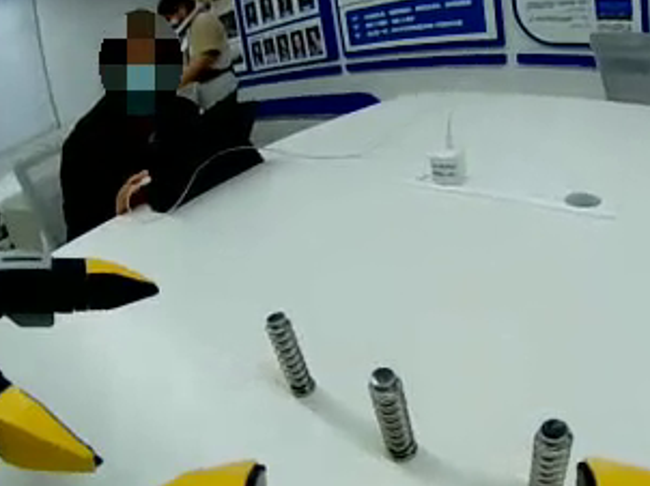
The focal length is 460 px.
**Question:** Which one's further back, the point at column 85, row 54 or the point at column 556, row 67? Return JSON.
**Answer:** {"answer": "point at column 85, row 54"}

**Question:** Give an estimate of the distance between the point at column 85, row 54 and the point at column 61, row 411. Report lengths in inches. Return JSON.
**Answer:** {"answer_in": 185.1}

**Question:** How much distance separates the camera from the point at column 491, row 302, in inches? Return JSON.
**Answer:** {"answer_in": 12.4}

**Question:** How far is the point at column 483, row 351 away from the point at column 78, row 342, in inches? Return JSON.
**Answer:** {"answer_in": 15.0}

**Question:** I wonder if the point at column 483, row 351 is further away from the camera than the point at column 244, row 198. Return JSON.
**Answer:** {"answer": false}

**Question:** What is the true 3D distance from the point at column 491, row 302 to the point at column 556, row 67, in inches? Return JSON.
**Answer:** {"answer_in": 82.7}

